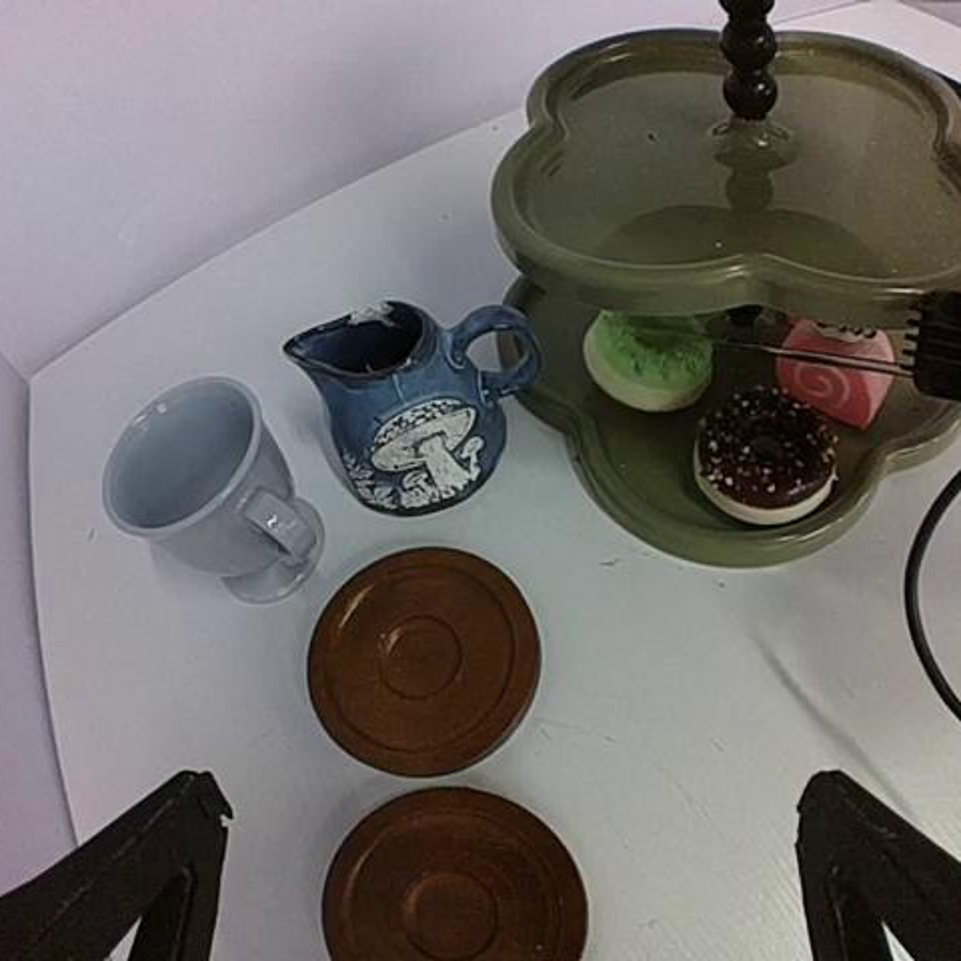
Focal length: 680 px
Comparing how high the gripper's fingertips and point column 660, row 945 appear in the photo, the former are higher.
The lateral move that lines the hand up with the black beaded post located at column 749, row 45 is 9.3 centimeters to the right.
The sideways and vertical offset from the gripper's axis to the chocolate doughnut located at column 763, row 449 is 11.2 centimeters to the right and 3.1 centimeters down.
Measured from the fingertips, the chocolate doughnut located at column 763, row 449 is 24.1 centimeters away.
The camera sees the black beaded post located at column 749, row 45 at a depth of 22.5 centimeters.
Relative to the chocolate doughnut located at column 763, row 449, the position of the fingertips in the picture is lower.
